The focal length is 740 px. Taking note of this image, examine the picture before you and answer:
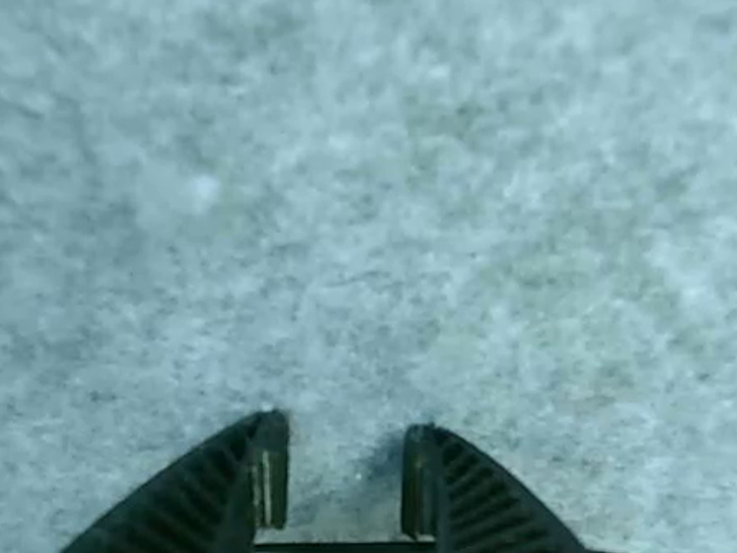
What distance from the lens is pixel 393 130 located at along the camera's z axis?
0.093 m

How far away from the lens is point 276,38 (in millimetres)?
86

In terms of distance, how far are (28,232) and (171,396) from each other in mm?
32

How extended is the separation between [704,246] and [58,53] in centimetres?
8.7

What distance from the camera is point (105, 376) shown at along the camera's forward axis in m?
0.109

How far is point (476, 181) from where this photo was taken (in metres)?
0.097

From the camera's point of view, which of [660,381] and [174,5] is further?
[660,381]

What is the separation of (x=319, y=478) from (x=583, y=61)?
0.075 meters

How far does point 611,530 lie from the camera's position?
13.3 centimetres

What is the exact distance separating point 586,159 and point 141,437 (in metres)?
0.078

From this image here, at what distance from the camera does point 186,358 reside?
108mm

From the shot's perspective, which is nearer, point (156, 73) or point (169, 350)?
point (156, 73)

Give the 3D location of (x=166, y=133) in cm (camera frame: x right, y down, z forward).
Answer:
(-2.5, -1.8, 9.1)

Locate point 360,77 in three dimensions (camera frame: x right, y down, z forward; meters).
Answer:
(-0.001, -0.024, 0.089)

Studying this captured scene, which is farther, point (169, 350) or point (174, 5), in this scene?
point (169, 350)

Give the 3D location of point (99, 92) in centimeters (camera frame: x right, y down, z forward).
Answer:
(-3.2, -2.2, 8.8)

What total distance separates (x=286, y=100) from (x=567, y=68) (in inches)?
1.33

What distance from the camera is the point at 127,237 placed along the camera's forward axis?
98mm

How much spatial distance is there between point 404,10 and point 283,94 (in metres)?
0.017

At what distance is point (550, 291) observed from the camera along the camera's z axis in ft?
0.348

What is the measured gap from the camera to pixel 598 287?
4.18 inches
